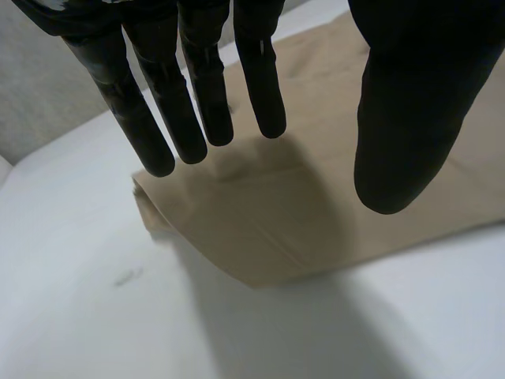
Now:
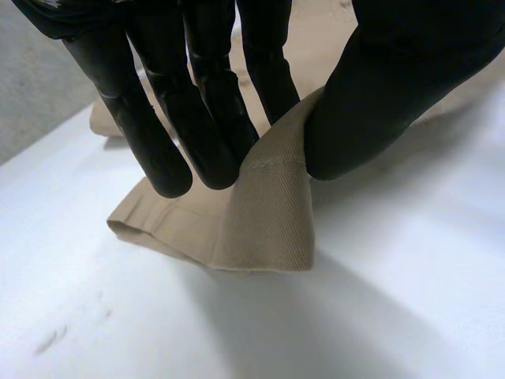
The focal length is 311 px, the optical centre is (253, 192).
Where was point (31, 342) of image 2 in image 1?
[110, 274]
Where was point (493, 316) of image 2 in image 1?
out of view
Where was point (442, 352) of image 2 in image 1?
out of view
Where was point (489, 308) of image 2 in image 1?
out of view
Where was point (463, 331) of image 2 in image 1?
out of view
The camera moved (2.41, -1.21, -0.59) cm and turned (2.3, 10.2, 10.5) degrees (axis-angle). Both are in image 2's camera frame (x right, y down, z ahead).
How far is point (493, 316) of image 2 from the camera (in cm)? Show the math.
Same point in image 1: out of view, so can't triangulate
Depth ≈ 15.0 cm
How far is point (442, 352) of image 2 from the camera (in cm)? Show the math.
Same point in image 1: out of view, so can't triangulate
Depth ≈ 14.6 cm
